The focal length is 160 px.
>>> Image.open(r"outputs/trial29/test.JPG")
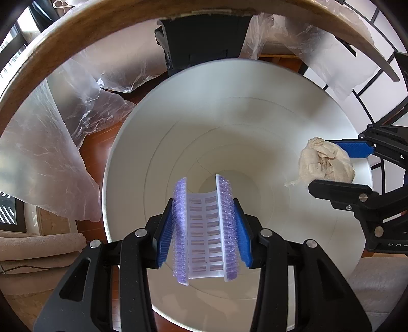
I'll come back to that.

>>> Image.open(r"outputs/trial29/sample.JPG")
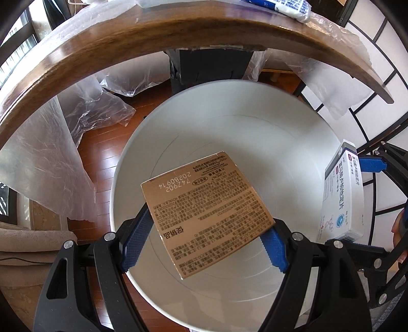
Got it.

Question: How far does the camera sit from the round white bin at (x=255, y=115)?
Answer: I'd estimate 17.2 cm.

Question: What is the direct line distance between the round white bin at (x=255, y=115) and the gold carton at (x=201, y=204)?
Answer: Roughly 14.0 cm.

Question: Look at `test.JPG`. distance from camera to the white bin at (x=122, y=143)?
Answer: Close to 11.6 cm.

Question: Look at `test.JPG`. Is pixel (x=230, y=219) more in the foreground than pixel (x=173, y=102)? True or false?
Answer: True

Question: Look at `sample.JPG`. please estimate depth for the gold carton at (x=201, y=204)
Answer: About 7.4 cm from the camera.

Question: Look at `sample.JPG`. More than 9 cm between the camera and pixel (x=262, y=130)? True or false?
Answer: True

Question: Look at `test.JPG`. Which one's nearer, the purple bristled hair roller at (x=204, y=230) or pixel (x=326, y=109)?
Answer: The purple bristled hair roller at (x=204, y=230) is nearer.

